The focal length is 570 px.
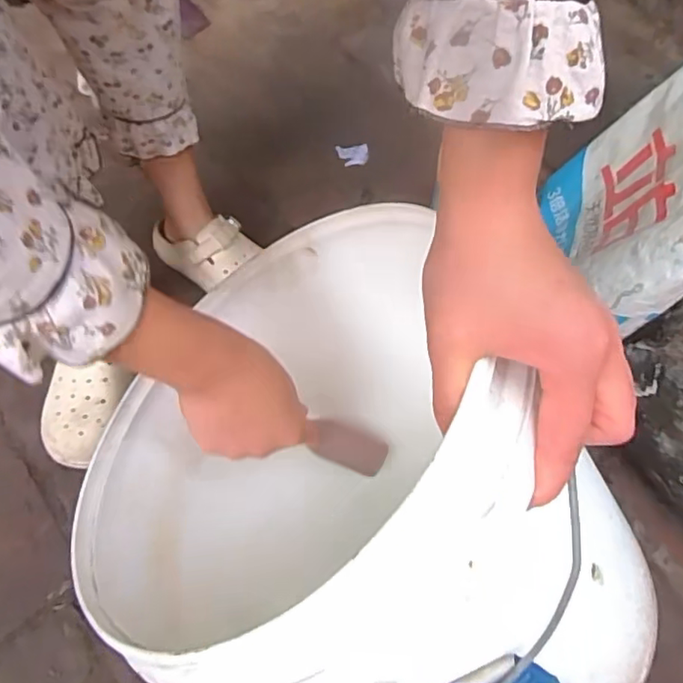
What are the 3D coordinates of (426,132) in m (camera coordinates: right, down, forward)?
(0.144, -0.352, 0.974)

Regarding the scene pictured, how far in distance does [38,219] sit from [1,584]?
19.76 inches

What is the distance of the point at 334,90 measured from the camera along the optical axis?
1.073 m

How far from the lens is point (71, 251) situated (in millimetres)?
286

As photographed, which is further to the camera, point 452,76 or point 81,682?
point 81,682

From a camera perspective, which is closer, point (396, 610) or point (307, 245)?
point (396, 610)

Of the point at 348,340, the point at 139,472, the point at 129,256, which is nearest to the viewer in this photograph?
the point at 129,256

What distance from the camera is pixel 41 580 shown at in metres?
0.599

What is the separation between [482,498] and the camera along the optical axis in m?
0.238

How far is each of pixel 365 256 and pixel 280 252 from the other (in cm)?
6.8

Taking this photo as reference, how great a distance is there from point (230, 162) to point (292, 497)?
67.3 cm

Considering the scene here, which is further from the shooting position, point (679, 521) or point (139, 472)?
point (679, 521)

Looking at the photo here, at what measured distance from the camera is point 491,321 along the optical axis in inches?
9.40

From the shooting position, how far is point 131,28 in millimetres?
600

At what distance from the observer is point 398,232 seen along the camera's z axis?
0.431m

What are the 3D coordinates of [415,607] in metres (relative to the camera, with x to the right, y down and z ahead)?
(0.033, 0.119, 0.255)

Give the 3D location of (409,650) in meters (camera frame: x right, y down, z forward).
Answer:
(0.033, 0.148, 0.273)

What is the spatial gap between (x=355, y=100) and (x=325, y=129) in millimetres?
78

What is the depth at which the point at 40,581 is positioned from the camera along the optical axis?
59.8 centimetres

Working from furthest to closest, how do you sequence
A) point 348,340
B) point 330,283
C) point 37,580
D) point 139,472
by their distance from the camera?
point 37,580 → point 348,340 → point 330,283 → point 139,472

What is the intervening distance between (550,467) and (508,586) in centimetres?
6.4

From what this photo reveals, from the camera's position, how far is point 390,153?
960mm

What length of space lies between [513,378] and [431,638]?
5.16 inches
